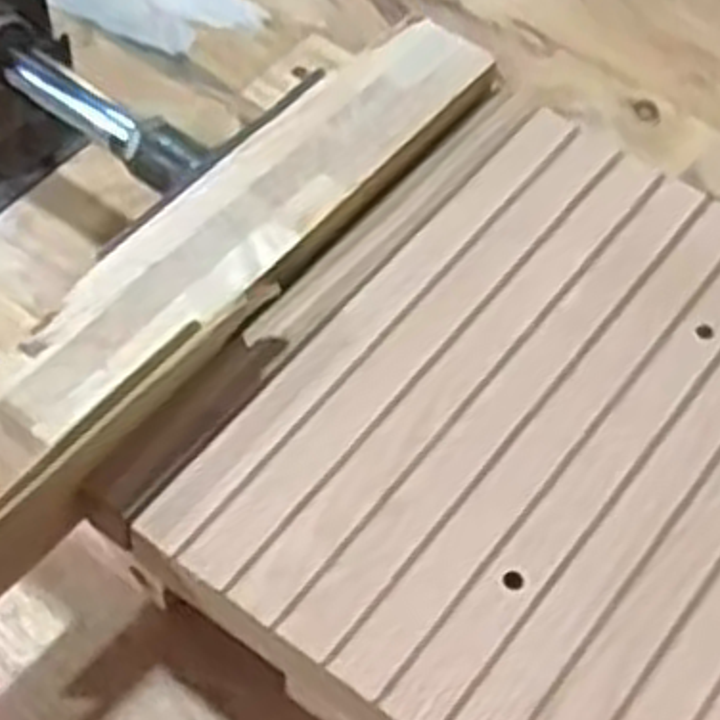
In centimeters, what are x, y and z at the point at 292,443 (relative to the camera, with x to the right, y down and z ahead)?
(-2.9, 3.5, 56.2)

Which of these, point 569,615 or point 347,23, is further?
point 347,23

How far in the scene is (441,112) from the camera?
26.43 inches

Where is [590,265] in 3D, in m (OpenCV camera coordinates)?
(0.109, -0.044, 0.634)

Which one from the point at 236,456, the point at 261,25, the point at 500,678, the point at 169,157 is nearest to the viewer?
the point at 500,678

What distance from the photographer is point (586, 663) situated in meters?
0.51

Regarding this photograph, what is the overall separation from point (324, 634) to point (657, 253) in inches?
9.99

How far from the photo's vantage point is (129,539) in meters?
0.54

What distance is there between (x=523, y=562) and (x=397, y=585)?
0.05m

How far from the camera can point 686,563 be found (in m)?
0.55

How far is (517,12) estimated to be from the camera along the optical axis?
0.84 meters

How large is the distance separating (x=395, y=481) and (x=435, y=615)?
6.3 cm

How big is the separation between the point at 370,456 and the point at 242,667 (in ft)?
0.35

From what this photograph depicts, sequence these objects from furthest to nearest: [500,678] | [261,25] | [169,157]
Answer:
[261,25]
[169,157]
[500,678]

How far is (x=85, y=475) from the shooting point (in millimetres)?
522

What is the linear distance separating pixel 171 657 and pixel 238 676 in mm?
31

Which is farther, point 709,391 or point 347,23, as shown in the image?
point 347,23

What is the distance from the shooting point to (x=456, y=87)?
2.232ft

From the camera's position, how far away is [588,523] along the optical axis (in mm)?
552

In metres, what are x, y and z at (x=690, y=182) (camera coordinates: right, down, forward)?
(0.163, -0.087, 0.669)

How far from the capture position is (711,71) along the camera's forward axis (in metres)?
0.82

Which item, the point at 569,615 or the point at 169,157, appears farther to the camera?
the point at 169,157

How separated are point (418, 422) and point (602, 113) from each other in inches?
11.93
